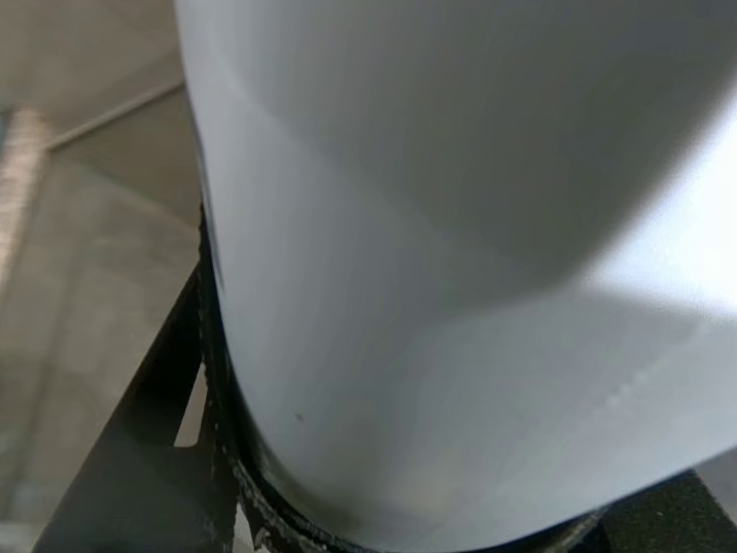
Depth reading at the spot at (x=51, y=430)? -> 74.1 cm
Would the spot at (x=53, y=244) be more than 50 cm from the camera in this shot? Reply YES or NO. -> YES
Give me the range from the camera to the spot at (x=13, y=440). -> 70.3 cm
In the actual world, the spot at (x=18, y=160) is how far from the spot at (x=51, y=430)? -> 33.4 cm
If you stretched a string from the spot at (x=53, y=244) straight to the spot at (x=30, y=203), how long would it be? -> 5.8 cm
